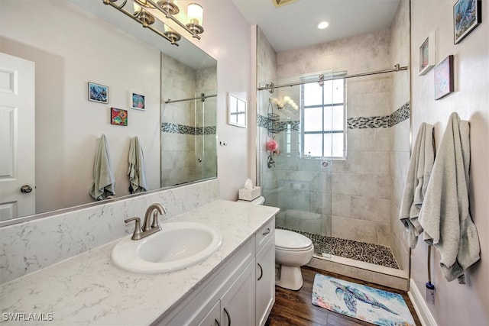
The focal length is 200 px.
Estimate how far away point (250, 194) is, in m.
2.074
